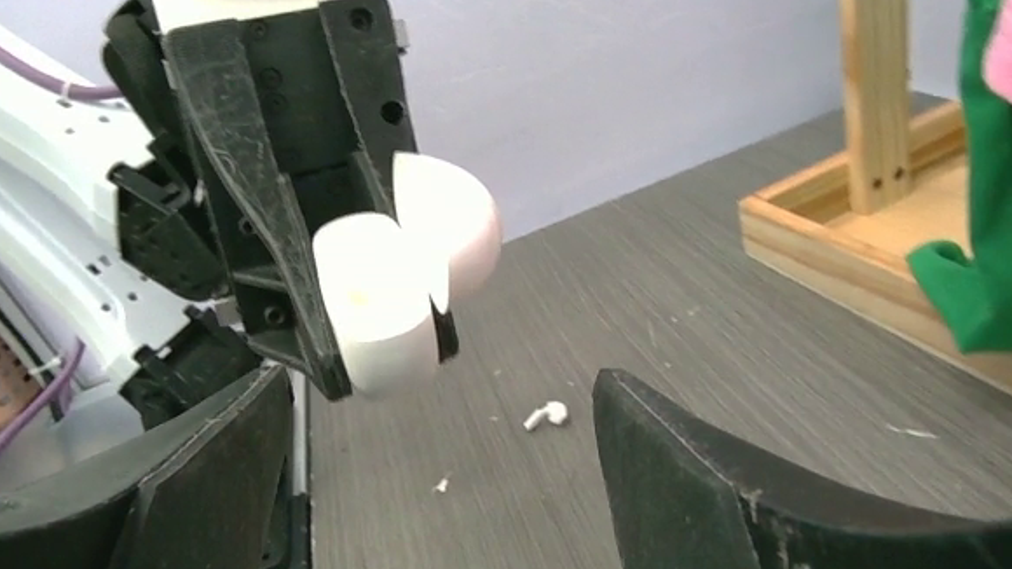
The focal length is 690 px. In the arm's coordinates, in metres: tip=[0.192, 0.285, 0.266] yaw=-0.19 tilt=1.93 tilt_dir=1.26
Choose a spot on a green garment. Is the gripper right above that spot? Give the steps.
Green garment: pixel (979, 309)
Going straight down, the gripper lands at: (439, 381)
Gap right in the picture ~ 0.238 m
Gap up in the picture ~ 0.179 m
Picture right, in the arm's axes = (cos(yaw), sin(yaw)) = (cos(-0.19), sin(-0.19)) = (0.982, -0.189)
Picture up, in the arm's axes = (-sin(yaw), cos(yaw)) = (0.189, 0.982)
Move = gap right * picture right + gap up * picture up = 0.238 * (0.982, -0.189) + 0.179 * (0.189, 0.982) = (0.268, 0.131) m
Target = tip + move = (0.192, 0.285) + (0.268, 0.131) = (0.460, 0.416) m
Distance to move = sqrt(0.268**2 + 0.131**2) = 0.298 m
Lined up (within 0.02 m)? 0.298 >= 0.02, so no
